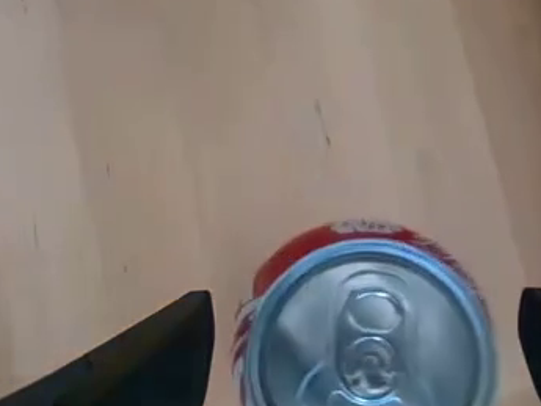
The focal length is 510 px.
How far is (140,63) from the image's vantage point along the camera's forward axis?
9.82 inches

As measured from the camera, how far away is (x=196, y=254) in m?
0.234

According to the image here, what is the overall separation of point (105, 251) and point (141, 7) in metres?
0.117

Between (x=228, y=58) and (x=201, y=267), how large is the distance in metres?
0.099

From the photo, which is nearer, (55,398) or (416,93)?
(55,398)

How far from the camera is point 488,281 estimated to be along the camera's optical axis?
223mm

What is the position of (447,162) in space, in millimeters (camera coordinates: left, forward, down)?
(-83, 232, -19)

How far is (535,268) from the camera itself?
0.222 meters

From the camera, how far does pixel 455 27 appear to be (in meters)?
0.241

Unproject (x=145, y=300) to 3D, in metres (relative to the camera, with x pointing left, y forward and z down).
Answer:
(0.056, 0.233, 0.044)

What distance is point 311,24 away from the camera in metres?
0.246

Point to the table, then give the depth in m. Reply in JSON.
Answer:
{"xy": [96, 135], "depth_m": 0.246}

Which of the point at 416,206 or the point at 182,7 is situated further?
the point at 182,7

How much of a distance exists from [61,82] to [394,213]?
0.549 feet

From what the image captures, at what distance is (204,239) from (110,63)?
0.311ft

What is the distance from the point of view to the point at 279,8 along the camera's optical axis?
24.8cm

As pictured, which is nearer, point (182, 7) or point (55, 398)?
point (55, 398)

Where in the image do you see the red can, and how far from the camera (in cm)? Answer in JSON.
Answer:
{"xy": [364, 359], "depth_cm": 11.0}

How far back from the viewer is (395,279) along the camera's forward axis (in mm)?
111
